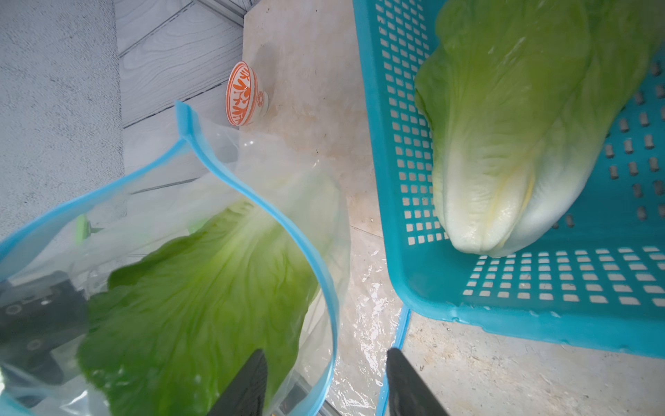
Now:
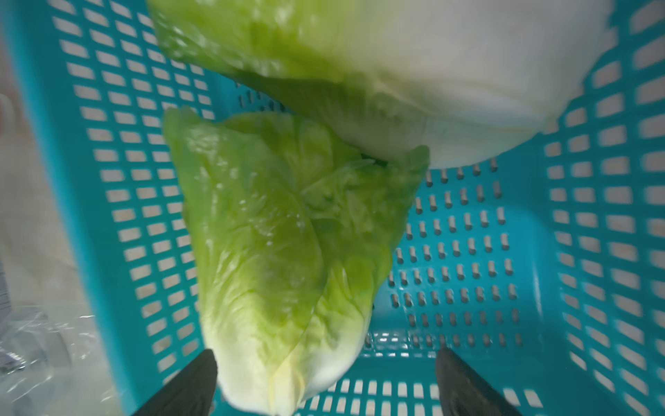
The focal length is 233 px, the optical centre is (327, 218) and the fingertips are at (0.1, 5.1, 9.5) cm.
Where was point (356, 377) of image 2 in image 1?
[553, 248]
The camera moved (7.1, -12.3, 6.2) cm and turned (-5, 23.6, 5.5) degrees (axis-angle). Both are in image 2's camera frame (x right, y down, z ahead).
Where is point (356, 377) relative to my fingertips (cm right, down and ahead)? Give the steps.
Match in image 1: (553, 248)
Lens distortion: small
Corrected for the turn = (553, 248) rotated by (5, -23.6, -5.5) degrees = (414, 210)
Shift in y = 210 − 377 = -167 px
Pixels from centre = 210 − 218 = -8 px
Depth = (focal length × move down − pixels from centre × move ahead) ÷ shift = (233 × (-12.3) − (-8) × 6.2) ÷ (-167) = (-2865.9 − (-49.6)) ÷ (-167) = -2816.3 ÷ (-167) = 16.9 cm
Right of the camera ≈ 2.1 cm
Down from the camera ≈ 10.7 cm
Offset = (right, down, depth) − fingertips = (2.1, 10.7, 16.9) − (0.1, 5.1, 9.5) = (2.0, 5.6, 7.4) cm
Between the fingers? no
